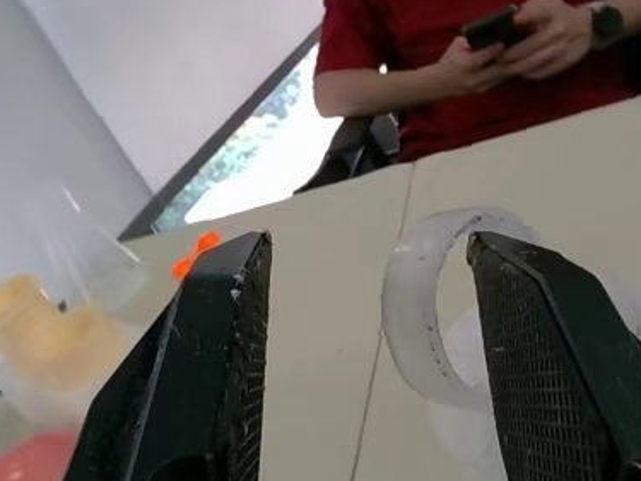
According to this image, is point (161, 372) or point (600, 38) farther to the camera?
point (600, 38)

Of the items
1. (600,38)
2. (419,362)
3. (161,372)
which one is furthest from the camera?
(600,38)

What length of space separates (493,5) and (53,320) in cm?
78.7

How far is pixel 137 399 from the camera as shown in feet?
0.222

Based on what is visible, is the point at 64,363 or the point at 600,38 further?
the point at 600,38

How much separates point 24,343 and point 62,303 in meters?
0.112

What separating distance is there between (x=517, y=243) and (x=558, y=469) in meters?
0.032

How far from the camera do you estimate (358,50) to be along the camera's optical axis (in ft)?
3.565

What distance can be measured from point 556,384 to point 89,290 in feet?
1.924

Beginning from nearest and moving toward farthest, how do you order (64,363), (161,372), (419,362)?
1. (161,372)
2. (419,362)
3. (64,363)

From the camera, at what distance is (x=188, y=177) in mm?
1105

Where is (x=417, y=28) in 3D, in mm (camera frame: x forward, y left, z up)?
(1038, -151, 331)

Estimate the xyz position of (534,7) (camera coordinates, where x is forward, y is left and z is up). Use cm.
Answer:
(86.0, -27.6, 30.2)

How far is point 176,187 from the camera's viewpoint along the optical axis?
3.528ft

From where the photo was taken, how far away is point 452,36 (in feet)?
3.376

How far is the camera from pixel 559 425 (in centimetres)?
7.1

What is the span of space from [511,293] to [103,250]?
591mm

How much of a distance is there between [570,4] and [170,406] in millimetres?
1053

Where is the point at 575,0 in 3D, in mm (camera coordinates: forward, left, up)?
(975, -373, 352)

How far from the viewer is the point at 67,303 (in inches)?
23.95

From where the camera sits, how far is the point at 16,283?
520 millimetres

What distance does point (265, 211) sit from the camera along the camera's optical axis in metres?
0.697
